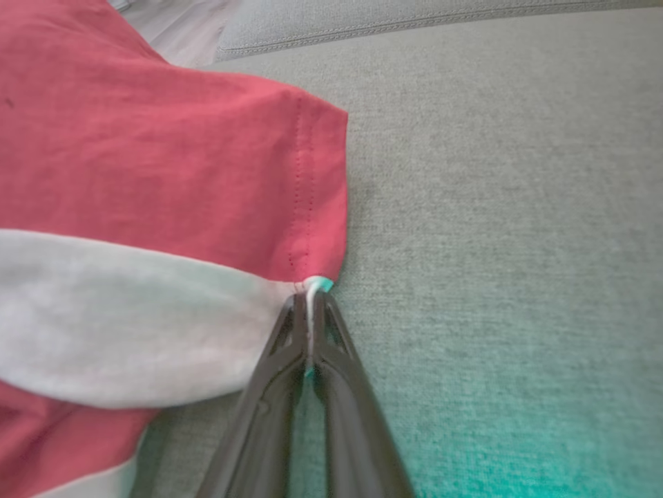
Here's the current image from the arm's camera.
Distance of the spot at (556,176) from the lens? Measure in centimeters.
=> 12.5 cm.
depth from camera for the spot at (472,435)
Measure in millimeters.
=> 76 mm.
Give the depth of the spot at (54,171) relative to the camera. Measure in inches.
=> 3.3 in.
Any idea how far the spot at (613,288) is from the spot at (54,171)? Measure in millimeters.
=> 153 mm.
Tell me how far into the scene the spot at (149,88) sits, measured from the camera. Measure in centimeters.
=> 10.6 cm.
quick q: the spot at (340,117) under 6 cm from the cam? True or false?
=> False.
